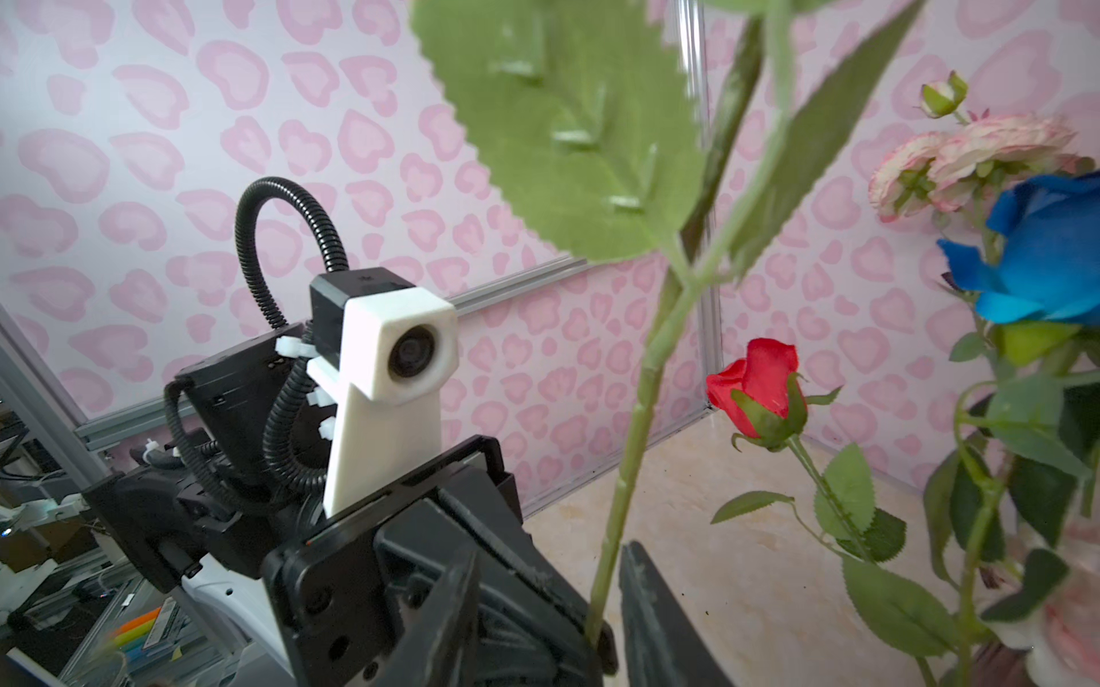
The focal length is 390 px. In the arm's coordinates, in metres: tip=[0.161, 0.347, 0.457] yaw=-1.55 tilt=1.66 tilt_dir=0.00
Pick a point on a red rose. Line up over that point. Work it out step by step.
Red rose: at (759, 381)
Spot straight below the gripper: (567, 644)
Error right in the image ~ 0.126 m
Error up in the image ~ 0.142 m
Image right, in the arm's axes = (cos(yaw), sin(yaw)) = (cos(-1.55), sin(-1.55)) = (0.021, -1.000)
Image up, in the arm's axes = (-sin(yaw), cos(yaw)) = (1.000, 0.021)
Move = error right * image right + error up * image up = 0.126 * (0.021, -1.000) + 0.142 * (1.000, 0.021) = (0.145, -0.123) m
New position = tip + move = (0.161, 0.347) + (0.145, -0.123) = (0.306, 0.224) m
Length of the move = sqrt(0.145**2 + (-0.123)**2) = 0.190 m
Lined up before the move (within 0.02 m)? 0.190 >= 0.02, so no
